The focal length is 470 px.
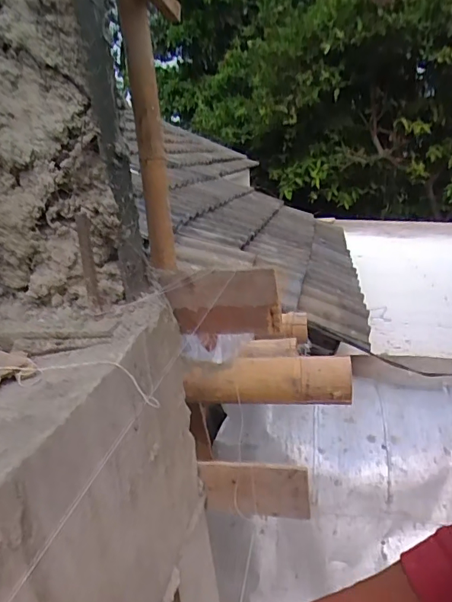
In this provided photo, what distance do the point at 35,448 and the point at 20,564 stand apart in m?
0.082

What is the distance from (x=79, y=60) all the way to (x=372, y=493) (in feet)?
5.002

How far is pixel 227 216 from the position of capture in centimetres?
268.9

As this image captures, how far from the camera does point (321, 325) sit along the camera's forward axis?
1.850m

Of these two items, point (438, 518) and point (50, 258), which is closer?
point (50, 258)

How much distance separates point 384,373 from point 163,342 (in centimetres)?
137.4

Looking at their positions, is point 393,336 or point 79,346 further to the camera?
point 393,336

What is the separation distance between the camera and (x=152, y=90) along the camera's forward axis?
1333 millimetres

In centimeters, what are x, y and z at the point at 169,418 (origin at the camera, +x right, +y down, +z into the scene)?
(-8.4, 17.4, 70.0)

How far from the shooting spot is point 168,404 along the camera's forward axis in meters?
0.697

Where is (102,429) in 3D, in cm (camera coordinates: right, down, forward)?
(-12.2, 12.8, 46.9)

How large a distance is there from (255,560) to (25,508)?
140.4 centimetres

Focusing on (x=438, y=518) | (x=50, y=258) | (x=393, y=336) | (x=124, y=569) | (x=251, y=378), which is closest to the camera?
(x=124, y=569)

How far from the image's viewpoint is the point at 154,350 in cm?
62.6

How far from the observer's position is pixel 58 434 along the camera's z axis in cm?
40.0

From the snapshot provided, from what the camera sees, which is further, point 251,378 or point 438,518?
point 438,518

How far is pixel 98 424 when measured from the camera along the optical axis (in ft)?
1.521

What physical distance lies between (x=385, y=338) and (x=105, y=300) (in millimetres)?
2181

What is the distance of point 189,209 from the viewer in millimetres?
2511

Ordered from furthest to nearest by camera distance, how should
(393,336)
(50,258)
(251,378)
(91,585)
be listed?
(393,336) > (251,378) > (50,258) > (91,585)

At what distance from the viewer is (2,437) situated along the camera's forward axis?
38.4 cm

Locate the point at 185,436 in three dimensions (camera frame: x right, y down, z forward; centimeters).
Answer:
(-6.6, 22.4, 77.7)

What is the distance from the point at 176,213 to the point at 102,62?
69.65 inches
